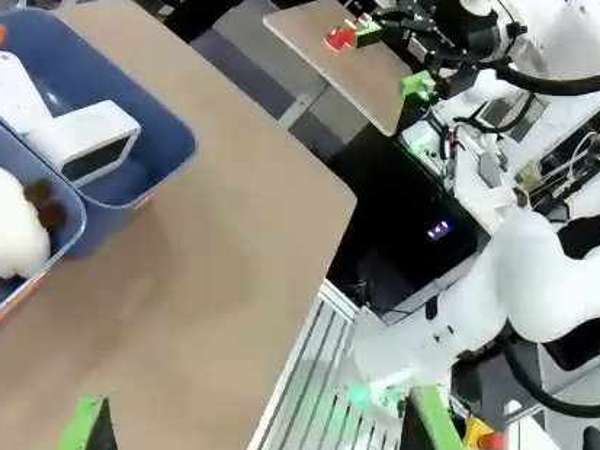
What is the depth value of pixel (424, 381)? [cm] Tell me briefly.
Roughly 84.5 centimeters.

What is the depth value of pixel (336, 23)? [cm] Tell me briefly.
Roughly 228.7 centimeters.

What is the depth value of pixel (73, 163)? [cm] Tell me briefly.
Roughly 47.7 centimeters.

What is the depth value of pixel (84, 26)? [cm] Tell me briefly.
Roughly 75.2 centimeters.

